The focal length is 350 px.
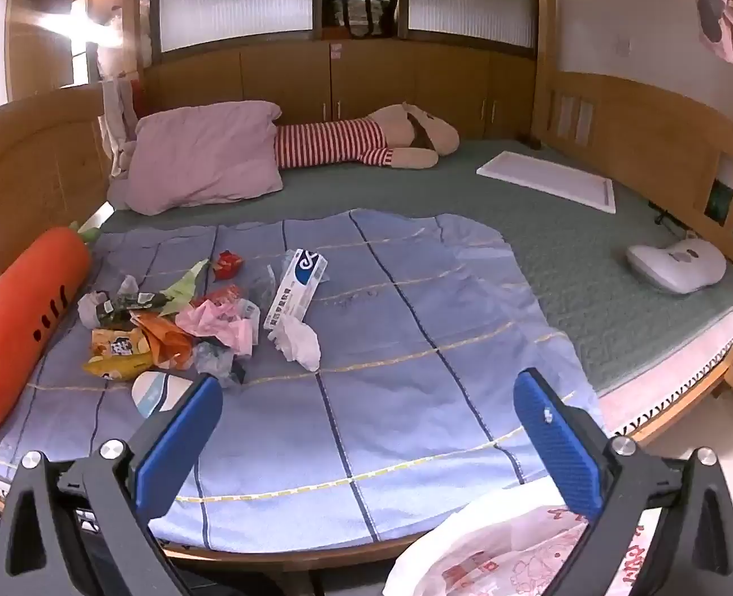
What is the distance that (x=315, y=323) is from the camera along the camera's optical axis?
0.522 metres

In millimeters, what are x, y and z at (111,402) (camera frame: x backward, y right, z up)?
(-374, -356, -153)

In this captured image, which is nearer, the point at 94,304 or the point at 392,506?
the point at 392,506

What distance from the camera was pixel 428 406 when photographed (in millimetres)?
402

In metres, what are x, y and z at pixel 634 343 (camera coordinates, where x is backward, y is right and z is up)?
(-0.460, 0.454, -0.086)

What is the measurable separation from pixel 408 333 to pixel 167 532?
0.414 metres

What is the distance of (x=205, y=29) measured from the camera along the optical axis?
107.0cm

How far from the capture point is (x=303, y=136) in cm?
110.2

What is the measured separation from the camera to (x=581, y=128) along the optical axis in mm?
1225

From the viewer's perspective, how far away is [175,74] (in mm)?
1101

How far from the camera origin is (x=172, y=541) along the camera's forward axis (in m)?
0.257

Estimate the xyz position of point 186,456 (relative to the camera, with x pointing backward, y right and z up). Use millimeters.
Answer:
(-80, -49, -44)

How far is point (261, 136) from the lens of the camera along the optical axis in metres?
1.008

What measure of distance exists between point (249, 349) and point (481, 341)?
1.052ft

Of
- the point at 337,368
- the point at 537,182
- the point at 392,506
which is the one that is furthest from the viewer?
the point at 537,182

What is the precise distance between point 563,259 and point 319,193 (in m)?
0.670

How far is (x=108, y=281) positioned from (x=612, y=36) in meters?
1.977

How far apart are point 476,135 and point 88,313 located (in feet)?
5.635

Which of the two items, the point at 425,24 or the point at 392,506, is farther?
the point at 425,24

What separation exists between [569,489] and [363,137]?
123.5cm

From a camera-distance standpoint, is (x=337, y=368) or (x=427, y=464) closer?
(x=427, y=464)

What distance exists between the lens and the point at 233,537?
269 mm

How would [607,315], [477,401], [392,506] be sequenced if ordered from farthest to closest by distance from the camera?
[607,315]
[477,401]
[392,506]
